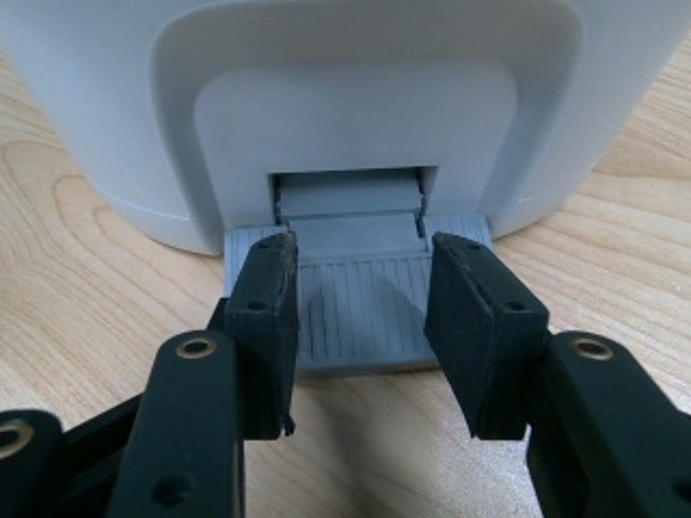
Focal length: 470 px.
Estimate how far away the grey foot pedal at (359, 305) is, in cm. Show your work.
Real size ≈ 3.6 cm
Opposite edges: (354, 212), (363, 372)
Size in the image = √((363 - 354)² + (372 - 212)²) = 160 px
Depth = focal length · real size / size in the image = 470 · 3.6 / 160 = 10.6 cm
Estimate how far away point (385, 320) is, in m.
0.097
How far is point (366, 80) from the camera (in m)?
0.086
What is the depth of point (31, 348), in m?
0.120
